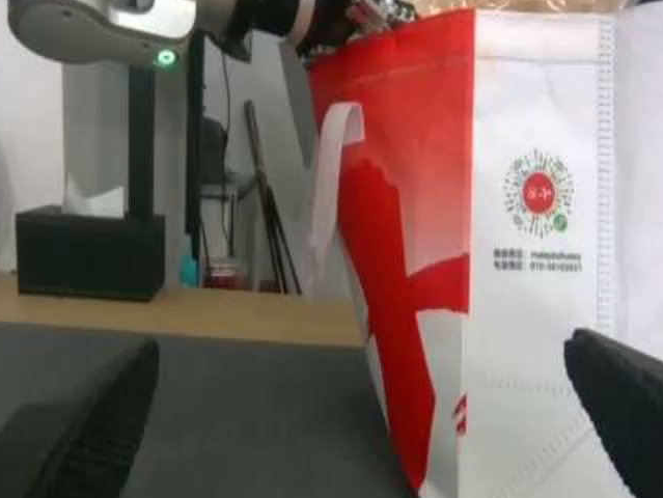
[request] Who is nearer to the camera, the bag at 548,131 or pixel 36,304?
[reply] The bag at 548,131.
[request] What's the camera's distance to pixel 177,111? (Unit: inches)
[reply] About 52.2 in.
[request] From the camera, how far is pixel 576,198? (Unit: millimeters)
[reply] About 336 mm.
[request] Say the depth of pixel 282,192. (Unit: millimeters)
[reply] About 2969 mm.
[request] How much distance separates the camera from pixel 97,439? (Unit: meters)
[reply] About 0.089 m.
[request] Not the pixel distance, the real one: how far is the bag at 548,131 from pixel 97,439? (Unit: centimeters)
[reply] About 32.1 cm.
